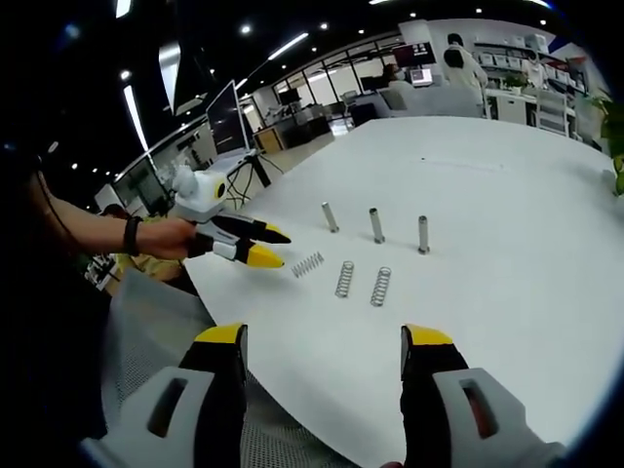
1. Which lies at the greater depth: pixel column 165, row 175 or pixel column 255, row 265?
pixel column 165, row 175
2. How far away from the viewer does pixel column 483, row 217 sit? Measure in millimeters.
263
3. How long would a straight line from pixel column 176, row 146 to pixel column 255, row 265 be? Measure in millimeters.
6224
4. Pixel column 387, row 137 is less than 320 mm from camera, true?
No
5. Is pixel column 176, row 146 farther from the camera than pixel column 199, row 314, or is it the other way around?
pixel column 176, row 146
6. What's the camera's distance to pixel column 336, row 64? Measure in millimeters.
4236
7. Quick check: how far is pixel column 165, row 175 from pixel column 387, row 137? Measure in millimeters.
5996
